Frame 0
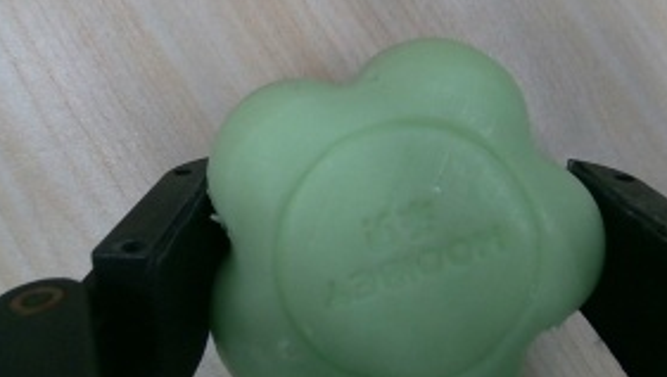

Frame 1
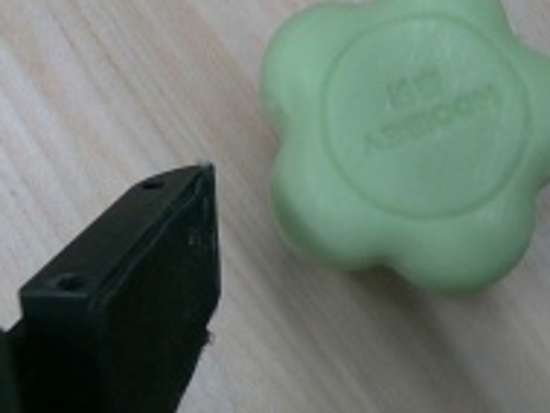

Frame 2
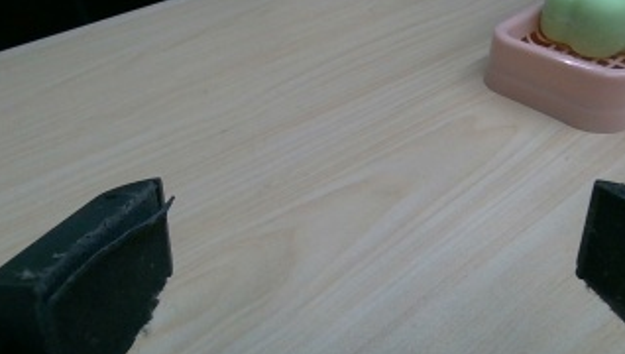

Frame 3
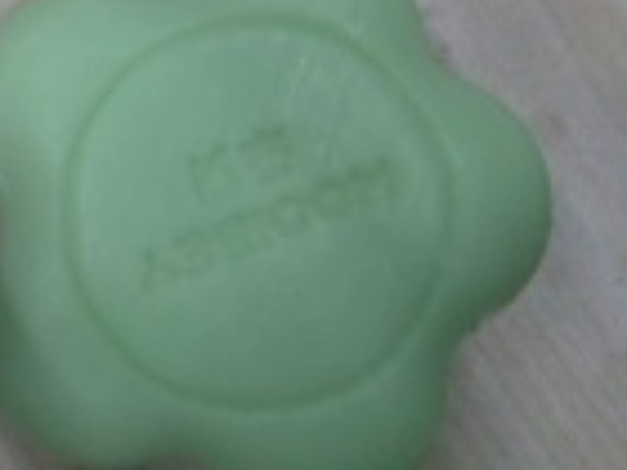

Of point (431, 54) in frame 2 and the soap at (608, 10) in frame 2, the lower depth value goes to the soap at (608, 10) in frame 2.
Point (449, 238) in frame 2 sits 7 inches from the camera.
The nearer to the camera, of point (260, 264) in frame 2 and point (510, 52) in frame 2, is point (260, 264) in frame 2.
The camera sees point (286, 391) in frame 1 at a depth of 6 inches.
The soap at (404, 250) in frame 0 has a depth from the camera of 3 inches.
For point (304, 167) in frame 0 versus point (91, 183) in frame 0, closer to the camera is point (304, 167) in frame 0.
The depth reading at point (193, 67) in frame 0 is 4 inches.
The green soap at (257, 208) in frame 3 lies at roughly 4 inches from the camera.
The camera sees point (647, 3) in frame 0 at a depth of 4 inches.
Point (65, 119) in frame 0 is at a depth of 4 inches.
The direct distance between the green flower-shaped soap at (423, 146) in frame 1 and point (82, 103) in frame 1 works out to 3 inches.
